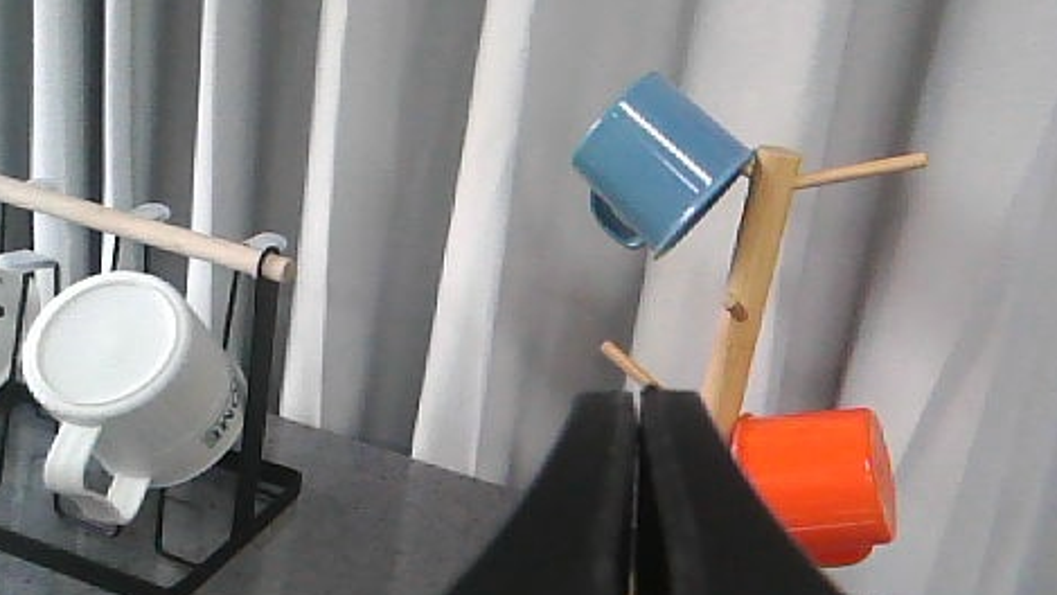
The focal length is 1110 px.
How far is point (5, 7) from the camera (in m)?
0.77
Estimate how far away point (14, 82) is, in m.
0.79
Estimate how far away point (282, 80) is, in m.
0.74
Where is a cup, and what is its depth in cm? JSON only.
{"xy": [656, 161], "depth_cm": 53.0}
